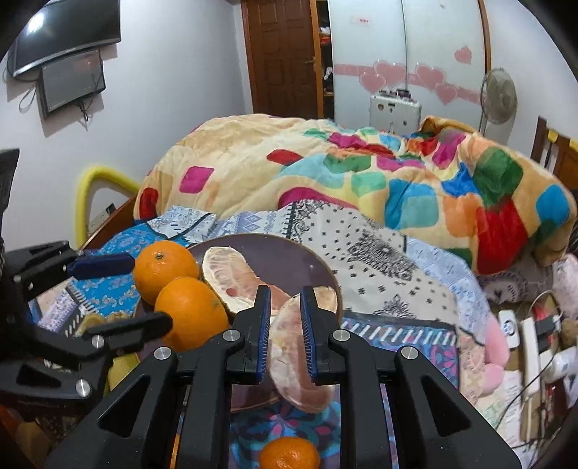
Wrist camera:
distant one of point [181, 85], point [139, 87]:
point [181, 85]
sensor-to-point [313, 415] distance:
12.2 centimetres
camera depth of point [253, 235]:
26.1 centimetres
